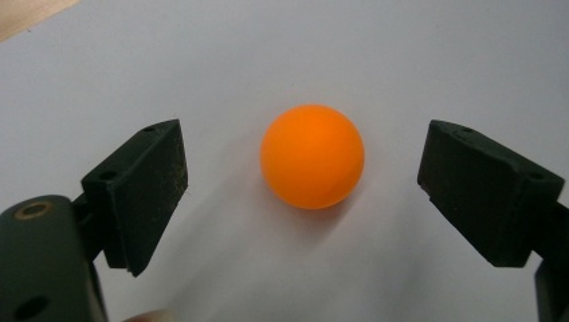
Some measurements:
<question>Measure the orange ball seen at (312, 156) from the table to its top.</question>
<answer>3.8cm</answer>
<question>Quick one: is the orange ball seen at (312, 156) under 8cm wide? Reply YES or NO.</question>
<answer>YES</answer>
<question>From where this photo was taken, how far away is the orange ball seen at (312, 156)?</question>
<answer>9.5cm</answer>
